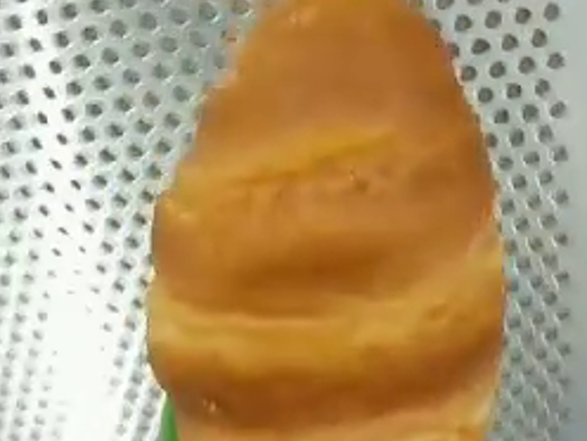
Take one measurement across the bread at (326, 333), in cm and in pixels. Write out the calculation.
True size ~ 4.6 cm
Opposite edges: (149, 325), (503, 341)
Size in pixels = sqrt((503 - 149)**2 + (341 - 325)**2) = 354 px
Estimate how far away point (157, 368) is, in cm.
10.7
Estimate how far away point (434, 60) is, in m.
0.110
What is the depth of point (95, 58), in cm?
22.5
